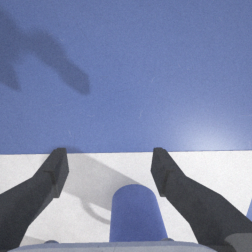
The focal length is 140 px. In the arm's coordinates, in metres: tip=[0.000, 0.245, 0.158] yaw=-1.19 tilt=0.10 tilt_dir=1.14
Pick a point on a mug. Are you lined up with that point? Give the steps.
Mug: pixel (135, 216)
Where the gripper would land: (114, 126)
Offset right in the picture ≈ 0.028 m
Offset up in the picture ≈ -0.090 m
Picture right, in the arm's axes = (cos(yaw), sin(yaw)) = (cos(-1.19), sin(-1.19)) = (0.372, -0.928)
Picture up, in the arm's axes = (-sin(yaw), cos(yaw)) = (0.928, 0.372)
Move = offset right * picture right + offset up * picture up = 0.028 * (0.372, -0.928) + (-0.090) * (0.928, 0.372) = (-0.073, -0.059) m
New position = tip + move = (0.000, 0.245) + (-0.073, -0.059) = (-0.073, 0.186) m
Length of the move = sqrt((-0.073)^2 + (-0.059)^2) = 0.094 m
Lined up (within 0.02 m)? 0.094 >= 0.02, so no
